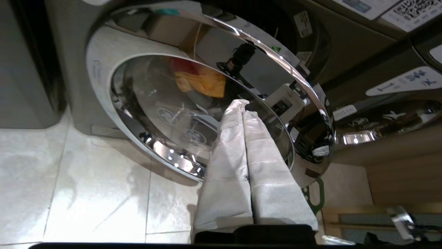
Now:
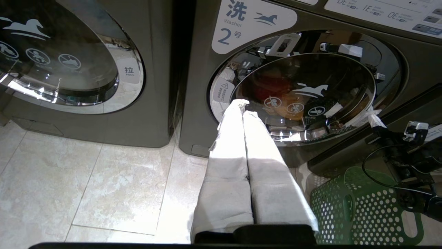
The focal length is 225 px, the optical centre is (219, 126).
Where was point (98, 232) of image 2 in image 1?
out of view
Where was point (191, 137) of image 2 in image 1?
[85, 116]
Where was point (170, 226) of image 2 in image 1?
[65, 226]
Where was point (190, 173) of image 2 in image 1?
[92, 159]
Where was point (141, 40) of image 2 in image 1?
out of view
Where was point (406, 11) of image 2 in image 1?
out of view
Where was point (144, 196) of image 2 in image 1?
[23, 194]
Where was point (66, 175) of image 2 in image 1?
out of view
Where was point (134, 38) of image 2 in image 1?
out of view
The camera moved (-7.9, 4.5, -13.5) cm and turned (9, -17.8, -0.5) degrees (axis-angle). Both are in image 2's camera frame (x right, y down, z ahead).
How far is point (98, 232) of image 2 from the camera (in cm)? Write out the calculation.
In image 1: out of view, so can't triangulate
Estimated depth ≈ 96.7 cm
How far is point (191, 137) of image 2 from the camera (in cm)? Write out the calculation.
In image 1: (85, 116)
Lens distortion: small
With the camera's turn undone = (85, 116) rotated by (-9, 17.8, 0.5) degrees = (167, 150)
Shift in x = 167 - 191 = -24 px
Pixels from centre = 167 - 219 = -52 px
Depth = (focal length × move right - pixels from centre × move ahead) / shift = (225 × (-7.9) - (-52) × (-13.5)) / (-24) = (-1777.5 - 702) / (-24) = -2479.5 / (-24) = 103.3 cm
